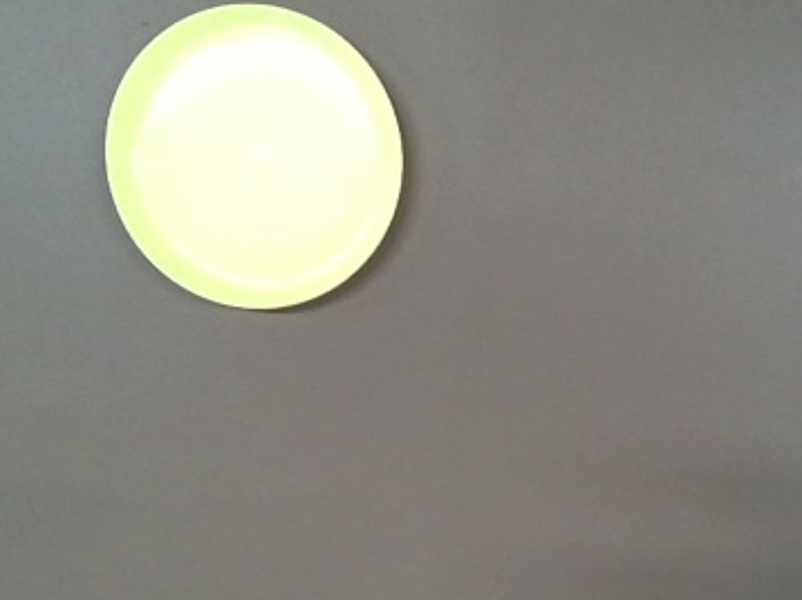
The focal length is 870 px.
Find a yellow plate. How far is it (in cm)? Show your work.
Pixel: (254, 137)
Opposite edges: (254, 5), (254, 307)
Size in pixels = 307 - 5 = 302 px
True size ≈ 18.7 cm
Depth = focal length · true size / size in pixels = 870 · 18.7 / 302 = 53.9 cm
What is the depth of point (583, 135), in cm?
55.7
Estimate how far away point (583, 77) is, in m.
0.550
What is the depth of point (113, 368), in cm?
58.3
